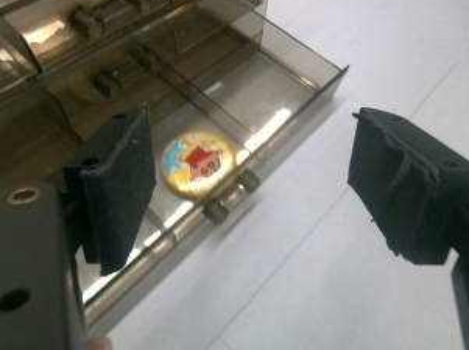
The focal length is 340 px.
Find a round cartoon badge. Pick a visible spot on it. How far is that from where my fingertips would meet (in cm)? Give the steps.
Where the fingertips would meet: at (245, 148), depth ≈ 10.8 cm
Round cartoon badge: at (200, 153), depth ≈ 20.2 cm
Forward = object depth - fingertip depth = 20.2 - 10.8 = 9.4 cm
Right of the fingertips ≈ -2.3 cm
Down from the fingertips ≈ -0.2 cm
Total distance = sqrt(forward^2 + right^2 + down^2) = sqrt(9.4^2 + (-2.3)^2 + (-0.2)^2) = 9.7 cm
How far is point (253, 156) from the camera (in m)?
0.18
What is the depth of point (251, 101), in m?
0.23
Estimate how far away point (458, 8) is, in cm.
31.6
